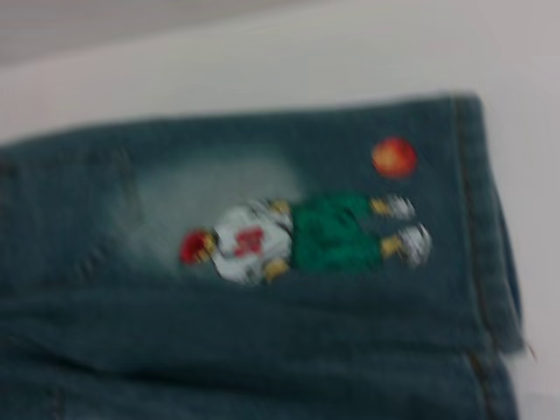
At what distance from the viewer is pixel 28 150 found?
0.45 meters

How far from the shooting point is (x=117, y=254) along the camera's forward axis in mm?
374

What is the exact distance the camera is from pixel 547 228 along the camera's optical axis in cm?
29.6

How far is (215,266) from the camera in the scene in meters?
0.34

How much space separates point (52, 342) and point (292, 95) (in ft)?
0.81

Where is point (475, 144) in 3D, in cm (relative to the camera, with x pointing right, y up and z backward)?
(11.6, 4.1, -32.6)

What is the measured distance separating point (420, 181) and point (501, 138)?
0.213 feet

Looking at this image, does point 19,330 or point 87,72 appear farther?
point 87,72

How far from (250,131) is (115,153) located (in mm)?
112

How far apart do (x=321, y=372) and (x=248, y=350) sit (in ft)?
0.15

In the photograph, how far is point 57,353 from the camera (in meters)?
0.34

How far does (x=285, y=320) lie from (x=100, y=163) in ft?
0.70

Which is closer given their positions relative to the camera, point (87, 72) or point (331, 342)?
point (331, 342)

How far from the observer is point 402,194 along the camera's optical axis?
32.7cm

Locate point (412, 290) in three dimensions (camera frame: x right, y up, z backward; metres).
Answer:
(0.070, -0.043, -0.292)

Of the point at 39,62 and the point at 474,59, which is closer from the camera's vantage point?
the point at 474,59

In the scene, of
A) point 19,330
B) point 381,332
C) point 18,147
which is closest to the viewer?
point 381,332

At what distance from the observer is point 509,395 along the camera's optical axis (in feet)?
0.83

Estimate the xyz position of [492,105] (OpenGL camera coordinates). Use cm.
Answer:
(13.9, 7.1, -36.0)

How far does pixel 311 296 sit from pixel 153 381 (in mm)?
106

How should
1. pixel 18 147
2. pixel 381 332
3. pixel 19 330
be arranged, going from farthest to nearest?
pixel 18 147, pixel 19 330, pixel 381 332

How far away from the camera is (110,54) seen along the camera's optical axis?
530 millimetres

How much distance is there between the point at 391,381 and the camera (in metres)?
0.27
